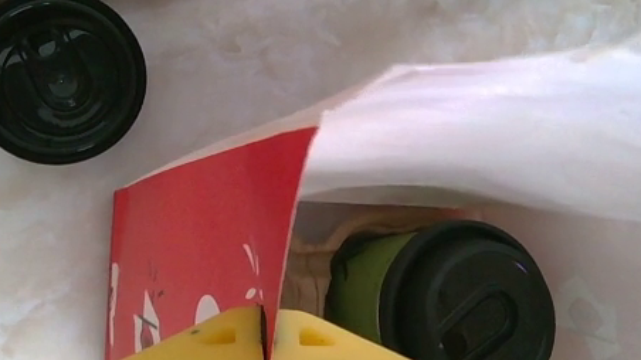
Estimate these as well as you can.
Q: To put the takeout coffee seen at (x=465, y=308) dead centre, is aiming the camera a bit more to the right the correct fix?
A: yes
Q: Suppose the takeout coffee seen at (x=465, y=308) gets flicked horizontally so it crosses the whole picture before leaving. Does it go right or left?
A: left
